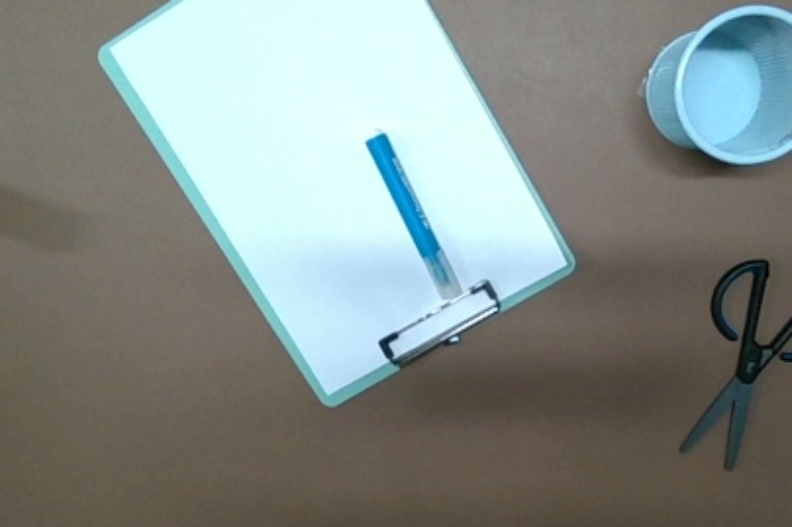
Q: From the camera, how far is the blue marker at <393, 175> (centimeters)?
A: around 54 centimeters
